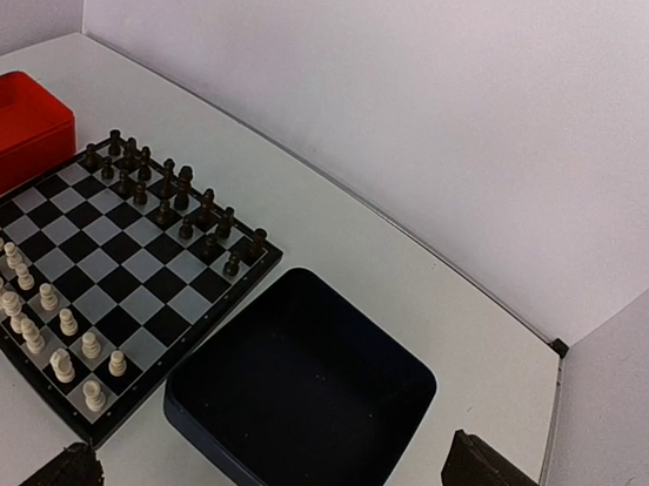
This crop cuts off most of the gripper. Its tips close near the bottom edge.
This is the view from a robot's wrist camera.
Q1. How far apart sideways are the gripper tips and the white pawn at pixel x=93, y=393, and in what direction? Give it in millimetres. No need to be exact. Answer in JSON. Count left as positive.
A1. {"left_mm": 133}

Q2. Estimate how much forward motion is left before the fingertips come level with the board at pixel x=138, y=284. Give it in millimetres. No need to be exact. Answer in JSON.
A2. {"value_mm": 266}

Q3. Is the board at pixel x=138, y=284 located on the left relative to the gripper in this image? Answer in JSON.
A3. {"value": true}

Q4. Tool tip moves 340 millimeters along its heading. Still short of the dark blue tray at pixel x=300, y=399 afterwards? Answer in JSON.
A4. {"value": false}

